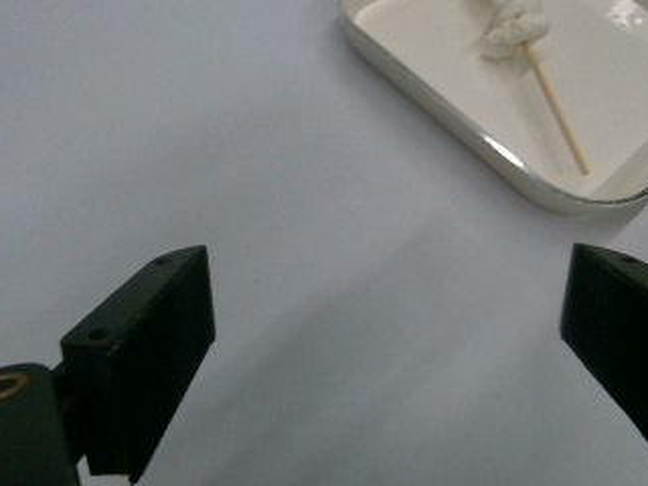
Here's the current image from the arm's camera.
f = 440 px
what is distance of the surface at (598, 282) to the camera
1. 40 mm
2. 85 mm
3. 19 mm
2

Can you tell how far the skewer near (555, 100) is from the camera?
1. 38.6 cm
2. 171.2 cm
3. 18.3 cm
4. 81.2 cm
3

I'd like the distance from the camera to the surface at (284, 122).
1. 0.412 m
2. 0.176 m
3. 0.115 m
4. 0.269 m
2

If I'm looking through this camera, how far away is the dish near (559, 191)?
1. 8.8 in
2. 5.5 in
2

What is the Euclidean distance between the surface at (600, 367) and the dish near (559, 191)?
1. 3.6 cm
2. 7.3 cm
2

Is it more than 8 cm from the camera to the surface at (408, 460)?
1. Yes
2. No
1

